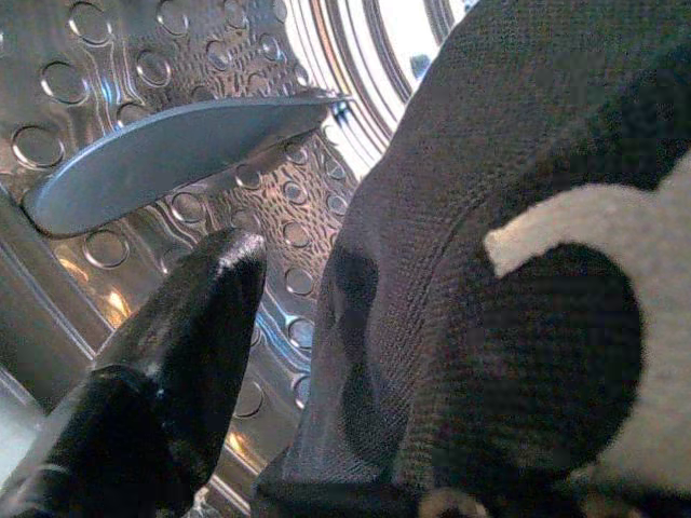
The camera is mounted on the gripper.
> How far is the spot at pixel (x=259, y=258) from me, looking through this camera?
9.7 cm, roughly.
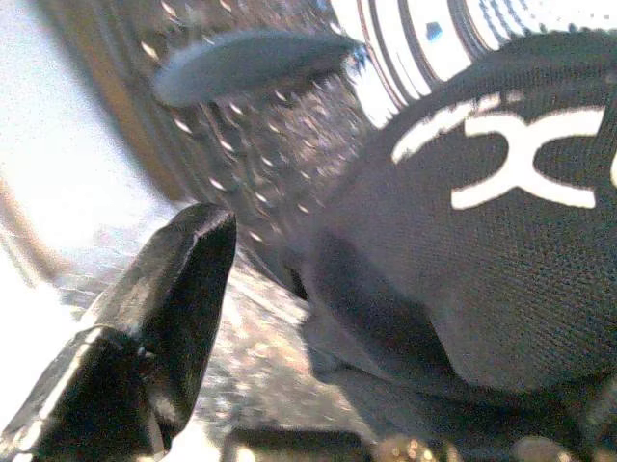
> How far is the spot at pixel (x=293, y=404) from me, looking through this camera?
13.5 cm, roughly.
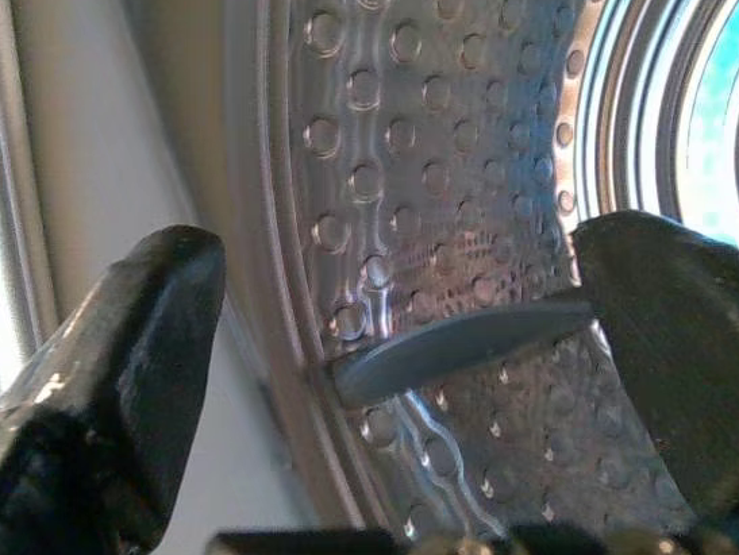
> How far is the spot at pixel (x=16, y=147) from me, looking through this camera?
15.0 cm, roughly.
